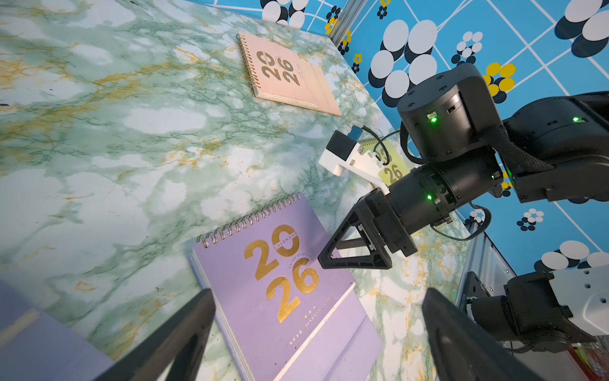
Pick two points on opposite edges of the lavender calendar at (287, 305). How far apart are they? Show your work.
Real span ≈ 16.2 cm
Edge pixels: (223, 334), (352, 276)
Span in pixels = √((352 − 223)² + (334 − 276)²) = 141 px
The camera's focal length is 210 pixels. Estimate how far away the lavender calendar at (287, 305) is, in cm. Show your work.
Depth = focal length × real span ÷ span in pixels = 210 × 16.2 ÷ 141 = 24.1 cm
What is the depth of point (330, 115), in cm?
48.6
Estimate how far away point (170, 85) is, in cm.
28.9
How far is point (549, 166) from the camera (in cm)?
16.1
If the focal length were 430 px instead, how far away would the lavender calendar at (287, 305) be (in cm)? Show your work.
Depth = focal length × real span ÷ span in pixels = 430 × 16.2 ÷ 141 = 49.4 cm
